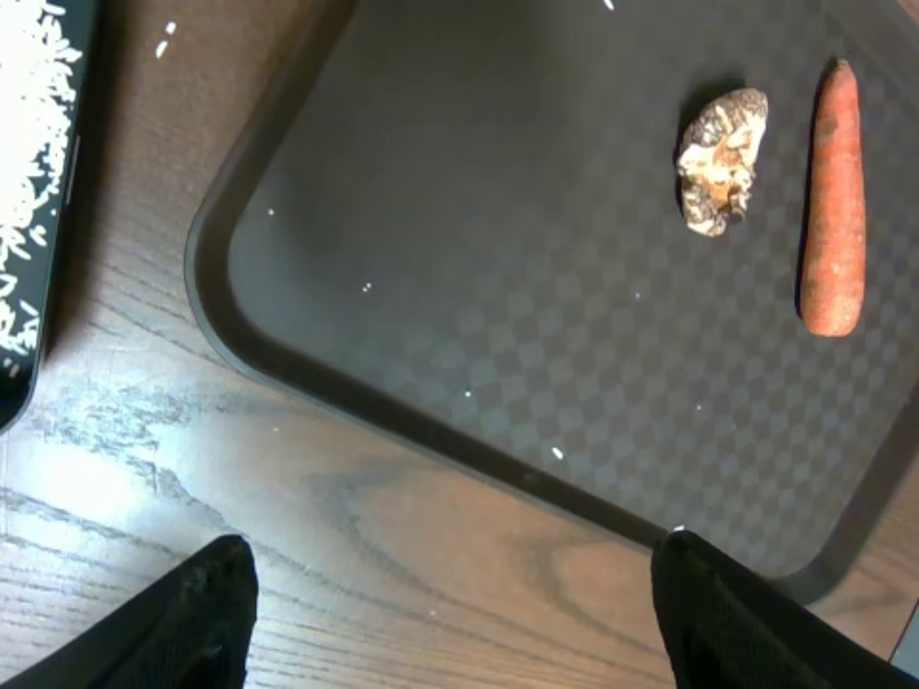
Teleop here, how wide is the small brownish food scrap at pixel (722, 140) so I can set the jaws? Reply in plain English.
Something like 3.4 cm.

How long is the small brownish food scrap at pixel (722, 140) from one end to the other? Reply in plain English.
Best guess, 6.2 cm.

So how long's the orange carrot? Reply in plain English.
Somewhere around 13.2 cm.

